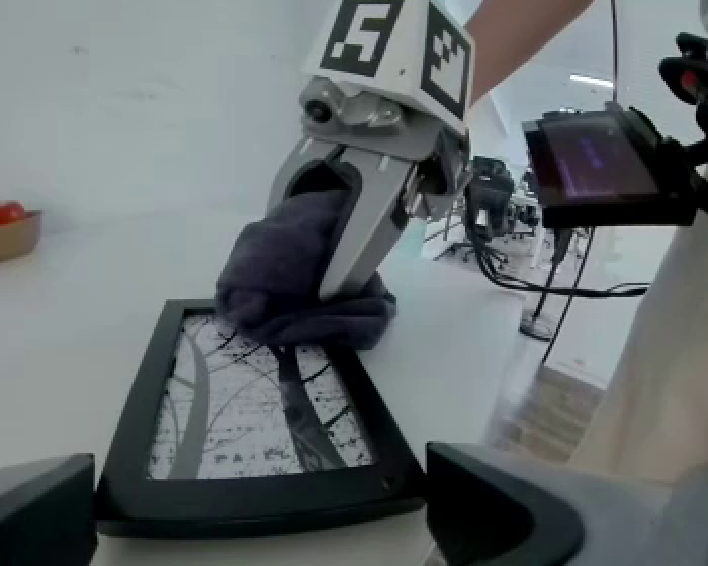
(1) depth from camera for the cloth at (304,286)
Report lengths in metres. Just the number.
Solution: 0.182
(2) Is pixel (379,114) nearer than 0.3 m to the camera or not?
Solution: Yes.
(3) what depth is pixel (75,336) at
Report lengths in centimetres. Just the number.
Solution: 14.4
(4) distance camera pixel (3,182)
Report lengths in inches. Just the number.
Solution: 10.3
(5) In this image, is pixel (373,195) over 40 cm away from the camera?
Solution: No.
